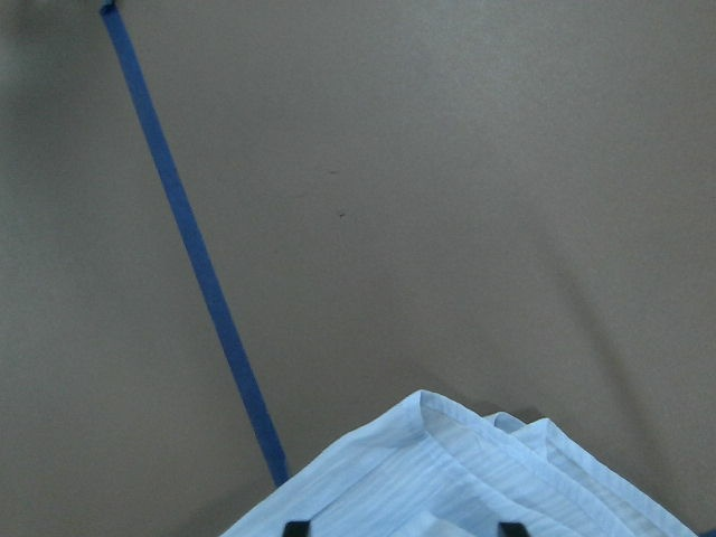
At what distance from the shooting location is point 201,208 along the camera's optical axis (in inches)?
10.03

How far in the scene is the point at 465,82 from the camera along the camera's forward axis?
0.238 metres

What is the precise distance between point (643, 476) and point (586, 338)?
0.058 metres

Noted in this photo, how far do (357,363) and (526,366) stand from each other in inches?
2.91

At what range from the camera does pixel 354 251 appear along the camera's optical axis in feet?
0.788

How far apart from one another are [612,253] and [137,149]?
23.2 cm

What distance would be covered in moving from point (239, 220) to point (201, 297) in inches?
1.63

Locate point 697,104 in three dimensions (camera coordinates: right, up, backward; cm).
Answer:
(14.2, 6.8, -21.6)

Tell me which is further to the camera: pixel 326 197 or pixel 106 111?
pixel 106 111

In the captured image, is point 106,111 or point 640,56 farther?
point 106,111

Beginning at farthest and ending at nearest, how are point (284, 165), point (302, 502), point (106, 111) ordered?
1. point (106, 111)
2. point (284, 165)
3. point (302, 502)

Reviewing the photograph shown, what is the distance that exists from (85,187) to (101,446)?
0.132 m

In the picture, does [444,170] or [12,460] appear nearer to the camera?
[444,170]

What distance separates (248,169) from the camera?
25.2 centimetres

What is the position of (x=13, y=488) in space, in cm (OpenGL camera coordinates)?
(-17.6, -11.3, -26.1)

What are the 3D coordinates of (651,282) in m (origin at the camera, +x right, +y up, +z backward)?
(0.122, -0.007, -0.215)

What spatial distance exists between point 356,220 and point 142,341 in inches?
4.78

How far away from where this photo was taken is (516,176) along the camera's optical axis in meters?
0.230

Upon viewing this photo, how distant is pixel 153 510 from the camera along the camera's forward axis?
24.6 centimetres

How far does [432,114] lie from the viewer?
23.9 centimetres

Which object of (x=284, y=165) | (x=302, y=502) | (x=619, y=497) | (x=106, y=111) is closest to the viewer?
(x=619, y=497)

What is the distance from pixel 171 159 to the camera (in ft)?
0.853

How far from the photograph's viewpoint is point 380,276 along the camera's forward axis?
0.778ft
